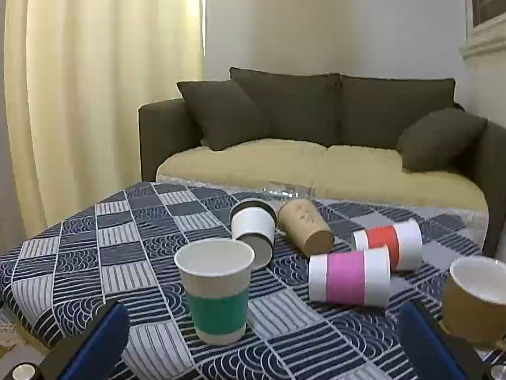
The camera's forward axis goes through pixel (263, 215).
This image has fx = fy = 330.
Prompt: Compute the position of the teal-banded cup relative to the camera in cm. Axis convention: x right, y down, z forward.
Response: (-4.4, 5.2, 31.1)

Prompt: From the gripper camera's point of view, where exactly is the brown mug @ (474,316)? Please answer with x, y, z in cm using the axes x right, y down, z forward.
Response: (22.0, 10.7, 28.1)

